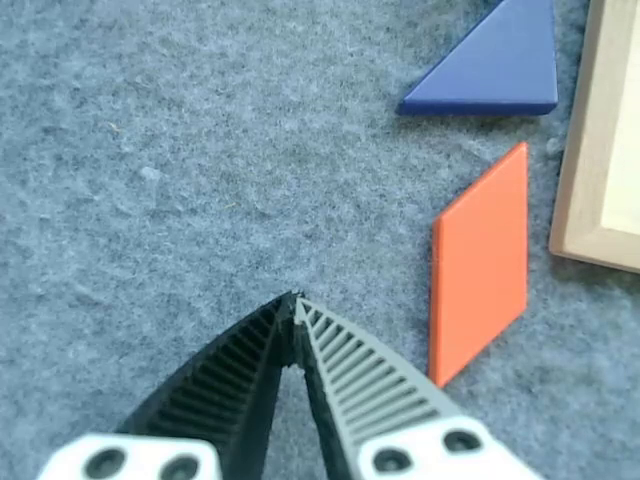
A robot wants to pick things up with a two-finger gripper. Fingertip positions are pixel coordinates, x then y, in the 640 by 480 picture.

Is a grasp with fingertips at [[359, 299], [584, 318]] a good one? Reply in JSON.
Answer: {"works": true}

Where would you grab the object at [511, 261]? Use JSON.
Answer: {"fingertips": [[422, 181], [528, 345]]}

